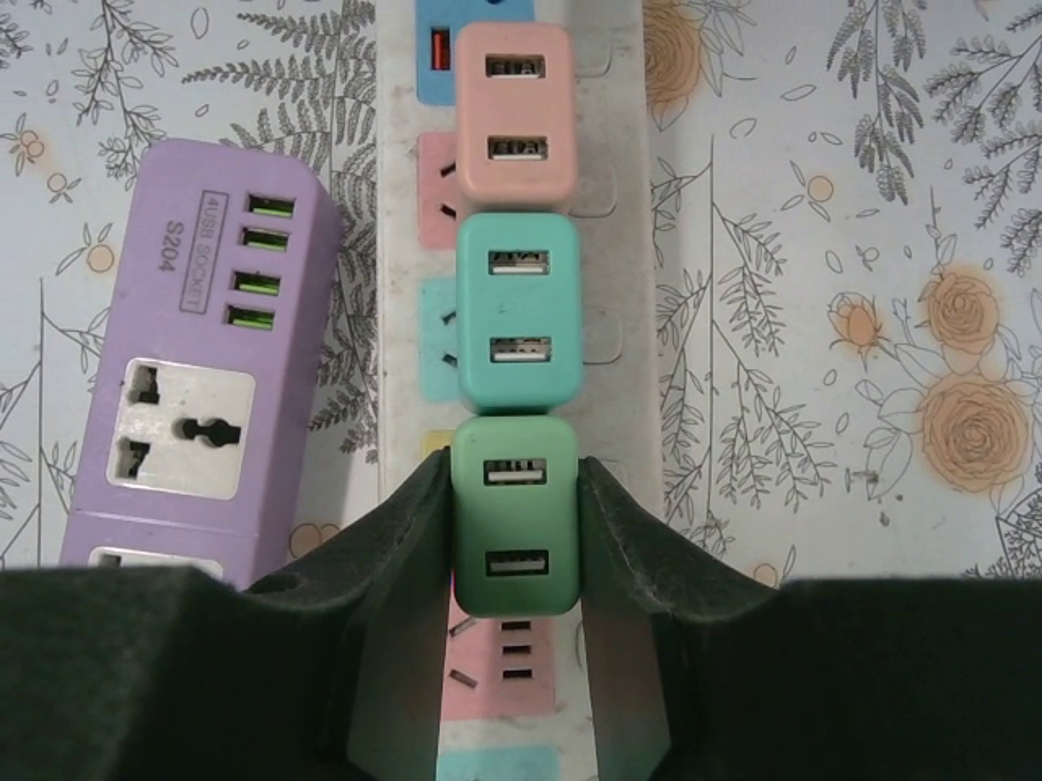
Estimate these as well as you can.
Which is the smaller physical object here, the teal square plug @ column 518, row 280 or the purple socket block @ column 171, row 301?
the teal square plug

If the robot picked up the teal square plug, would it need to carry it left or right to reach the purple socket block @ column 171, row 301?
left

